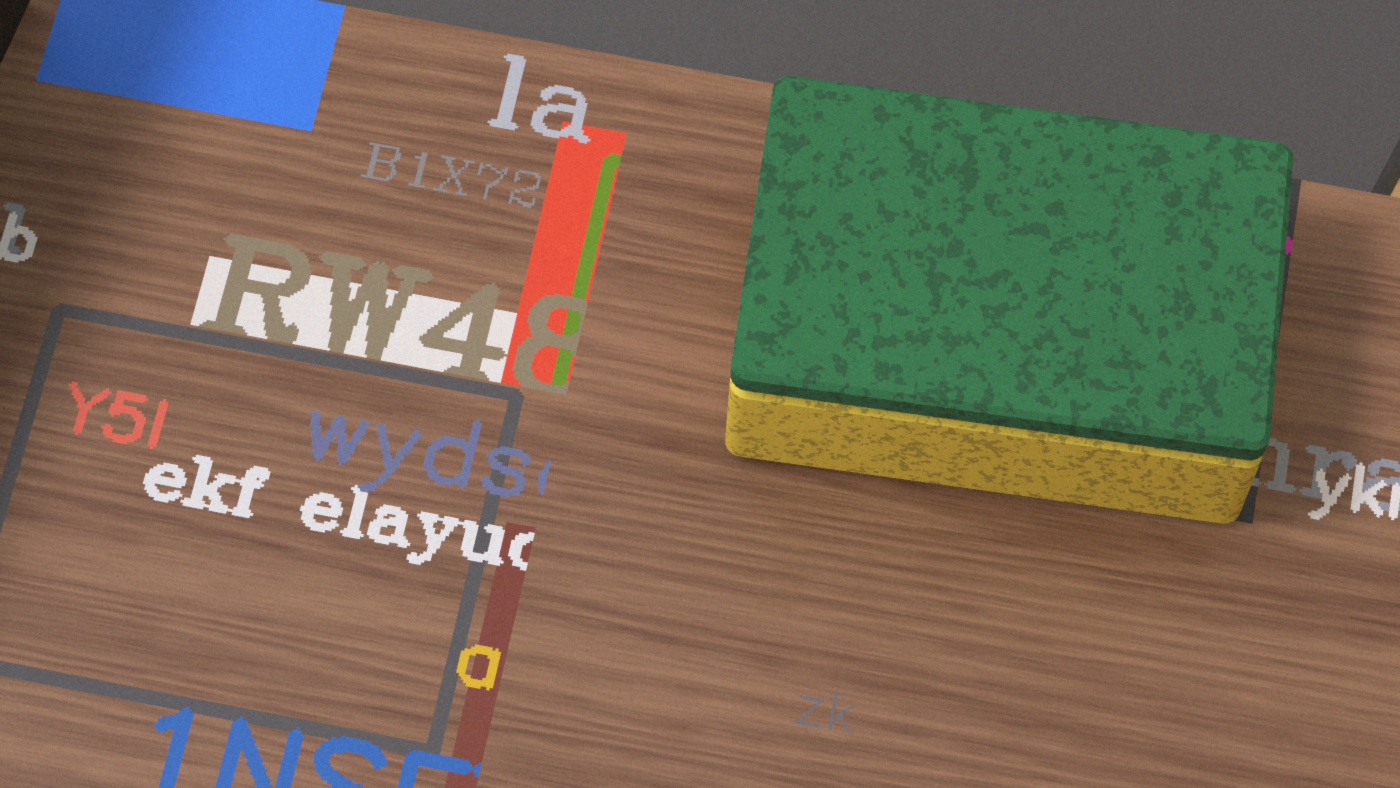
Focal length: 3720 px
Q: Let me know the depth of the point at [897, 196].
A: 23.5 inches
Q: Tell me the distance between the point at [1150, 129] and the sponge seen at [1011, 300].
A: 1.5 inches
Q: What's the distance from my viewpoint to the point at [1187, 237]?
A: 23.4 inches
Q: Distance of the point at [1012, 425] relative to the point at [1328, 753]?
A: 2.9 inches
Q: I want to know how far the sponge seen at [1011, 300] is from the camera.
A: 23.2 inches
